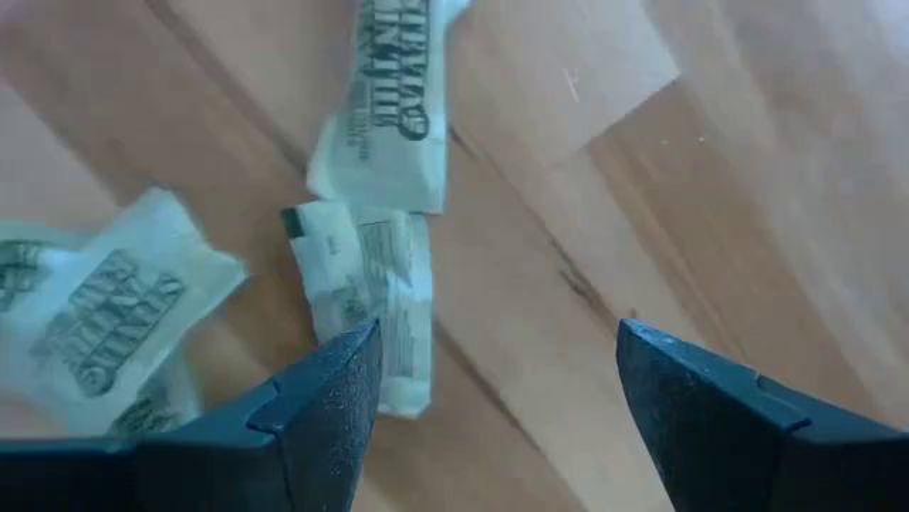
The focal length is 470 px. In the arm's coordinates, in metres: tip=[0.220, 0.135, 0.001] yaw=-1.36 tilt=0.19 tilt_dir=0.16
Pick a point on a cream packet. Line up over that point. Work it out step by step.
Cream packet: at (95, 332)
Where the gripper would land: (500, 322)
Offset right in the image ≈ -0.096 m
Offset up in the image ≈ 0.002 m
Image right, in the arm's axes = (cos(yaw), sin(yaw)) = (cos(-1.36), sin(-1.36)) = (0.209, -0.978)
Image up, in the arm's axes = (-sin(yaw), cos(yaw)) = (0.978, 0.209)
Move = offset right × image right + offset up × image up = -0.096 × (0.209, -0.978) + 0.002 × (0.978, 0.209) = (-0.018, 0.094) m
Goal = tip + move = (0.220, 0.135) + (-0.018, 0.094) = (0.202, 0.229) m
Length of the move = √((-0.018)² + 0.094²) = 0.096 m
Lined up before moving (within 0.02 m)? 0.096 ≥ 0.02, so no
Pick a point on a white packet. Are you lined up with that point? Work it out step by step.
White packet: at (361, 243)
Where the gripper would land: (500, 322)
Offset right in the image ≈ -0.034 m
Offset up in the image ≈ 0.021 m
Image right, in the arm's axes = (cos(yaw), sin(yaw)) = (cos(-1.36), sin(-1.36)) = (0.209, -0.978)
Image up, in the arm's axes = (-sin(yaw), cos(yaw)) = (0.978, 0.209)
Move = offset right × image right + offset up × image up = -0.034 × (0.209, -0.978) + 0.021 × (0.978, 0.209) = (0.013, 0.038) m
Goal = tip + move = (0.220, 0.135) + (0.013, 0.038) = (0.233, 0.173) m
Length of the move = √(0.013² + 0.038²) = 0.040 m
Lined up (within 0.02 m)? 0.040 ≥ 0.02, so no
